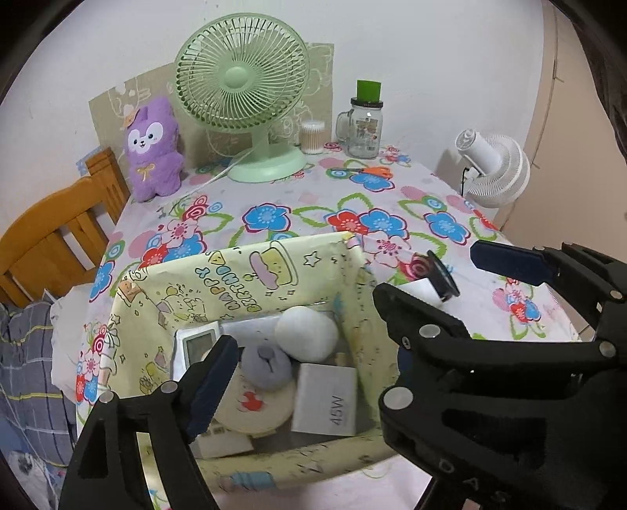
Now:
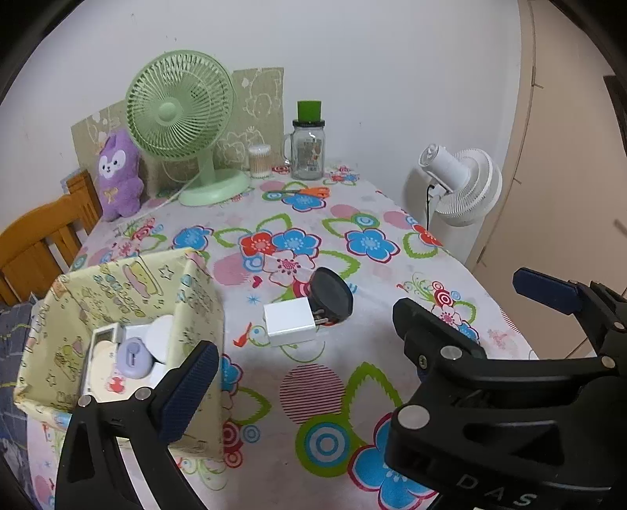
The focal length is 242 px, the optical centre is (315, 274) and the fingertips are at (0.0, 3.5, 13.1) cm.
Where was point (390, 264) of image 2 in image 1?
[467, 247]
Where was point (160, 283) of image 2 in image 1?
[299, 271]
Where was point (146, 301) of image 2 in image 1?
[271, 293]
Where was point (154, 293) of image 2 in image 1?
[286, 283]
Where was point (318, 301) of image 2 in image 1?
[445, 283]
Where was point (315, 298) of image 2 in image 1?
[441, 280]
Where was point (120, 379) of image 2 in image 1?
[253, 393]
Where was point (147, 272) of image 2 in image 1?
[287, 260]
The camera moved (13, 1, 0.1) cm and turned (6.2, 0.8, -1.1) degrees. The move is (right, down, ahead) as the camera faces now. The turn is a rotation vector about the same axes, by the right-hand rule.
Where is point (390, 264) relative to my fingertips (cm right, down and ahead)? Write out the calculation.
In image 1: (467, 247)
Lens distortion: too large to triangulate
Depth by eye ≈ 32.6 cm
Right of the camera ≈ 10.3 cm
Down from the camera ≈ -1.3 cm
Offset = (right, down, depth) - fingertips = (10.3, -1.3, 32.6) - (0.0, 3.5, 13.1) = (10.3, -4.8, 19.5) cm
Between the fingers? no
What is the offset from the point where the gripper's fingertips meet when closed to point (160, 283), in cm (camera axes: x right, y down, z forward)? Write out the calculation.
In image 1: (299, 271)
Lens distortion: too large to triangulate
Depth by eye ≈ 19.3 cm
Right of the camera ≈ -14.6 cm
Down from the camera ≈ 0.8 cm
Offset = (right, down, depth) - fingertips = (-14.6, 0.8, 19.3) - (0.0, 3.5, 13.1) = (-14.6, -2.7, 6.2) cm
Between the fingers? no
